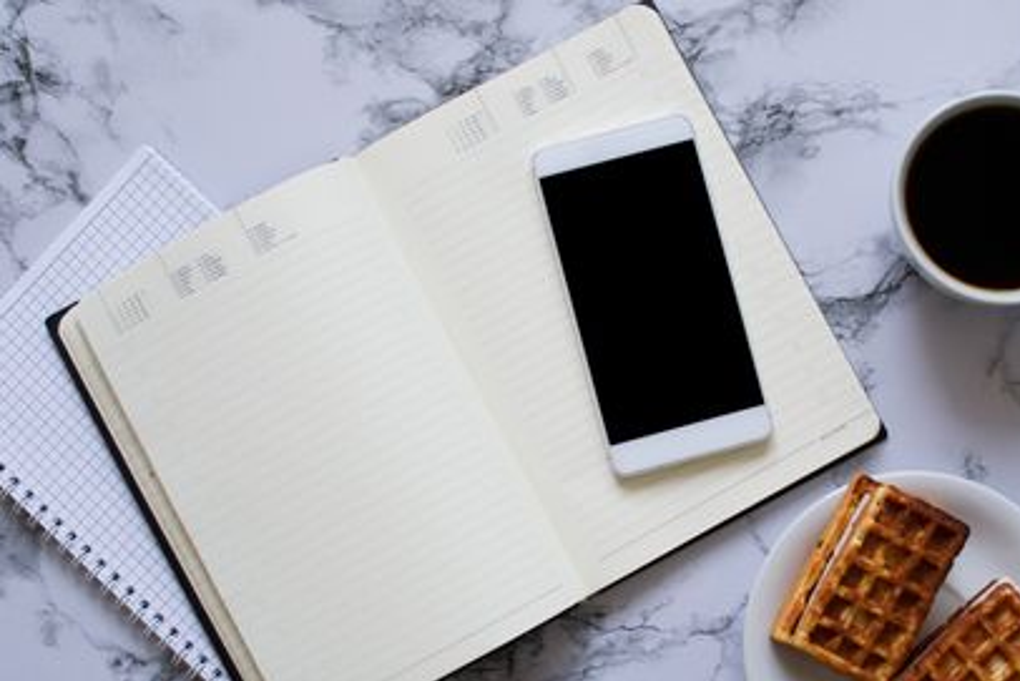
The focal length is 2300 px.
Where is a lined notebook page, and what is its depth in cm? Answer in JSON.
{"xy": [325, 451], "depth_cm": 97.2}
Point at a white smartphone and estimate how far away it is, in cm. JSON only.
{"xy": [651, 295], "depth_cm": 98.0}
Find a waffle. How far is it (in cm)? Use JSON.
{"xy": [870, 581], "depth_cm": 95.4}
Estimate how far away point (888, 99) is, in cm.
99.6
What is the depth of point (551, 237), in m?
0.985
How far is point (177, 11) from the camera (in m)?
0.999
